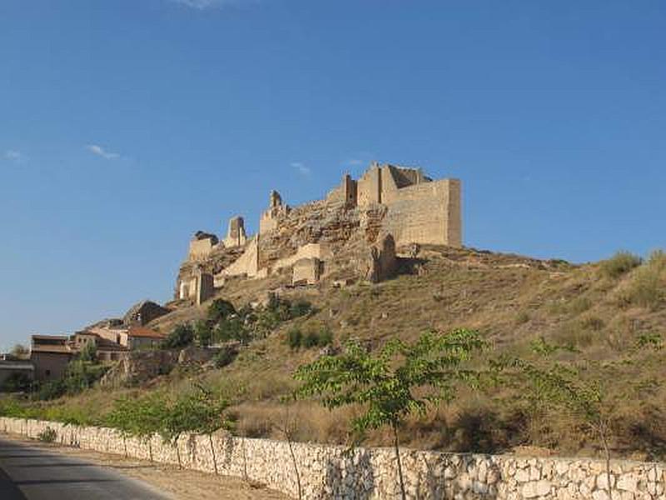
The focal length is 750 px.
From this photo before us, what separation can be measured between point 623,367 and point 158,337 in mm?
63566

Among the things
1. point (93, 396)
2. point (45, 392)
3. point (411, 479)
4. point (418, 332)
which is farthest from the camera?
point (45, 392)

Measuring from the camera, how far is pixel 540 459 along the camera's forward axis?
884 cm

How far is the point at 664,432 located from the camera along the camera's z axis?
1108 centimetres

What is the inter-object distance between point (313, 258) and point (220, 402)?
165ft

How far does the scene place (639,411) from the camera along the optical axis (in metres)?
11.5

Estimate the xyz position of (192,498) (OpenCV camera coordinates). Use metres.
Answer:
(-2.66, 4.71, 14.17)

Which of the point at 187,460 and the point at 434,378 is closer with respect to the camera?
the point at 434,378

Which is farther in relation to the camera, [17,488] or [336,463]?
[17,488]

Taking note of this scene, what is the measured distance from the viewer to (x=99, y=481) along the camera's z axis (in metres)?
17.2

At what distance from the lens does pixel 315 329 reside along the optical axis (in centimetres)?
4281

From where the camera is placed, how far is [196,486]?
16.3 m

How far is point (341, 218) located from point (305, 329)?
35.0 metres

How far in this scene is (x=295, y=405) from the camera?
62.2 feet

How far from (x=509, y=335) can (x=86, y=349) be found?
55.7 meters

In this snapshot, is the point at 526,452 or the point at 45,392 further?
the point at 45,392

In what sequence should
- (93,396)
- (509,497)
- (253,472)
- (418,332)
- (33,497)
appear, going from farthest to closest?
(93,396)
(418,332)
(253,472)
(33,497)
(509,497)

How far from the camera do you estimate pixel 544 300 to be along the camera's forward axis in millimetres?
30109

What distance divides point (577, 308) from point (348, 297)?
30340 millimetres

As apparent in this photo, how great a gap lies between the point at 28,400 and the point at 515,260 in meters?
40.9

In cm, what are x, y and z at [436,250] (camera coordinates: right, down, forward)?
(878, 4, 6338)

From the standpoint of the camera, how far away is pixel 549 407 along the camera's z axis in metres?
12.1

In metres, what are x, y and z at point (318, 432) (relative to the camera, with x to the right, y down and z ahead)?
(-0.31, 3.88, 15.89)
